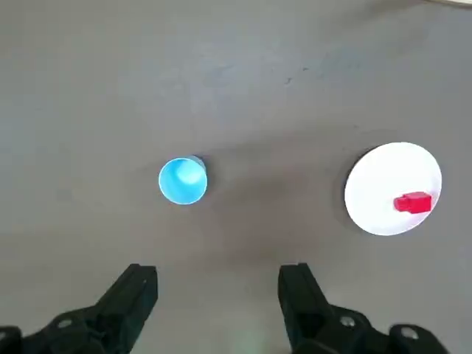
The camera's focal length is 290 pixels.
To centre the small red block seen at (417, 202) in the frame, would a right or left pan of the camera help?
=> right
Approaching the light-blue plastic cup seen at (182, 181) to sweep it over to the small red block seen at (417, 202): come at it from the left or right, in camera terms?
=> left
